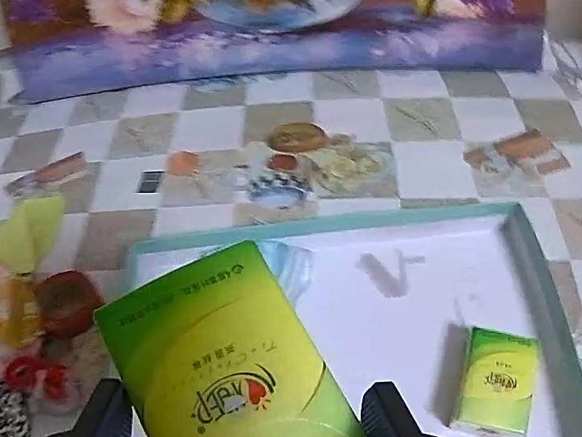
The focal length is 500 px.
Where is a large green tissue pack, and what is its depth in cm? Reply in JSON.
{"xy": [233, 384], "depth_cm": 10.7}
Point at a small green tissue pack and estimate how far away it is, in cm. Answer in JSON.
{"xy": [496, 376], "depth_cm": 26.2}
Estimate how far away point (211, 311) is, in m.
0.116
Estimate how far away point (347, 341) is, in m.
0.319
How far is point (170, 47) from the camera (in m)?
0.489
